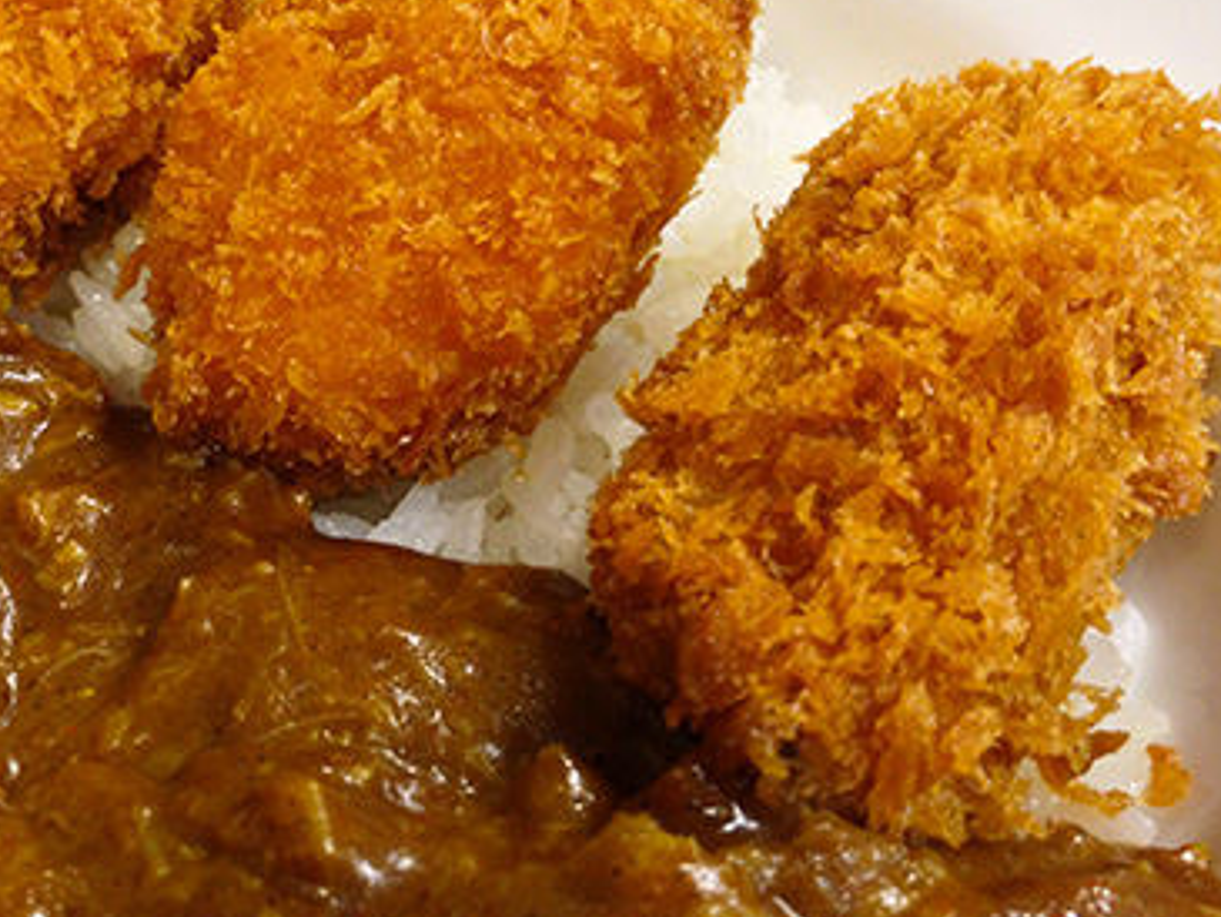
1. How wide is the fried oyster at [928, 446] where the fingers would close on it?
approximately 3.9 cm
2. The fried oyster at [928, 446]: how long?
approximately 6.3 cm
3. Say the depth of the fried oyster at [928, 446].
approximately 17.2 cm
